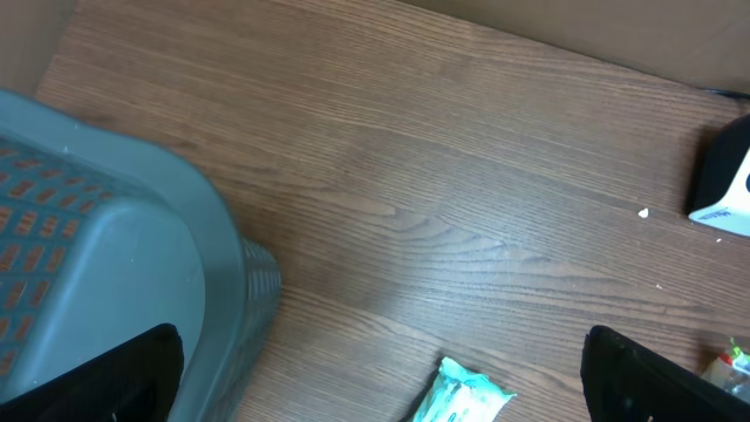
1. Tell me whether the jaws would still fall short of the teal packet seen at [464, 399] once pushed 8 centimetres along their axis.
yep
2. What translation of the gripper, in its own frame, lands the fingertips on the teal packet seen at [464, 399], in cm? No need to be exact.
right by 9 centimetres, then down by 27 centimetres, then forward by 19 centimetres
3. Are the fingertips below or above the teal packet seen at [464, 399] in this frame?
above
